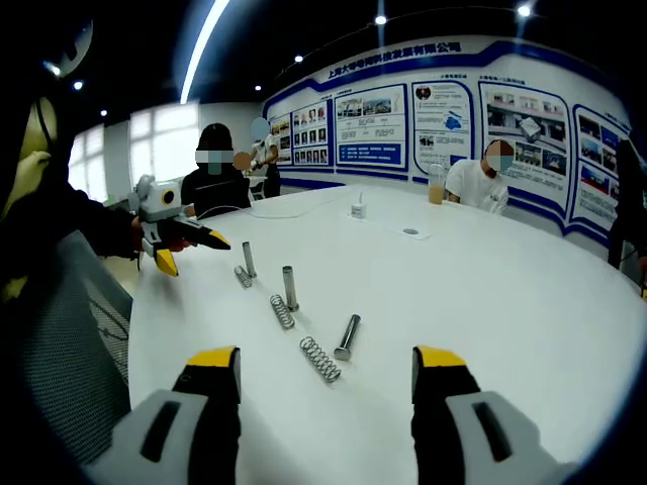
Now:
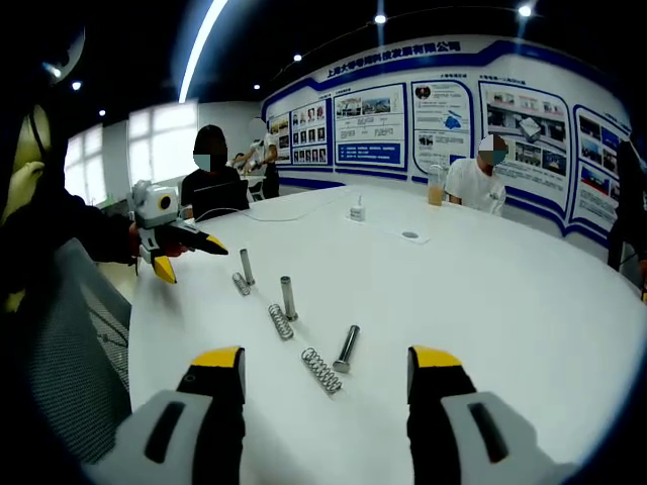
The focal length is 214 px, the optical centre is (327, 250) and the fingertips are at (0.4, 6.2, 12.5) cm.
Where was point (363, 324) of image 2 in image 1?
[363, 314]
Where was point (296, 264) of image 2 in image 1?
[298, 258]
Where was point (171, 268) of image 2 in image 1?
[173, 262]
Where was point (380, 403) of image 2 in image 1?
[380, 393]
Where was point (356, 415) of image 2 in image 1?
[355, 406]
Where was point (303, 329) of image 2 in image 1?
[304, 319]
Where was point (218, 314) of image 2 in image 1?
[220, 307]
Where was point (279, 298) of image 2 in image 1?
[281, 289]
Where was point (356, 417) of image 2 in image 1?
[355, 407]
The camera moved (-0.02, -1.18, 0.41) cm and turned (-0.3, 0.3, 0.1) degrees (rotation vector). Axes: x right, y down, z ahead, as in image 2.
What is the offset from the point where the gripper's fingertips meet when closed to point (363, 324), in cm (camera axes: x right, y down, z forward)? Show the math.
In image 1: (363, 314)
Lens distortion: too large to triangulate
Depth: about 24.0 cm
Right of the camera: about 4.3 cm
Down from the camera: about 8.8 cm
From the fingertips = (right, down, depth) - fingertips = (4.3, 8.8, 24.0) - (0.4, 6.2, 12.5) = (3.9, 2.6, 11.5) cm
Between the fingers? no
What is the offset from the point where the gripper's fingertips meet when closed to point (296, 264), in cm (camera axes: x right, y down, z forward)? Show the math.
In image 1: (298, 258)
Lens distortion: small
Corrected for the turn = (298, 258) rotated by (0.3, -0.3, -0.1) degrees = (297, 257)
Disparity in y = 257 - 264 = -7 px, too small to triangulate
Depth: about 37.9 cm
Right of the camera = (x - centre x) * depth / focal length = (296 - 327) * 37.9 / 214 = -5.5 cm
Down from the camera = (y - centre y) * depth / focal length = (264 - 250) * 37.9 / 214 = 2.5 cm
From the fingertips = (right, down, depth) - fingertips = (-5.5, 2.5, 37.9) - (0.4, 6.2, 12.5) = (-5.9, -3.7, 25.4) cm
Between the fingers? no
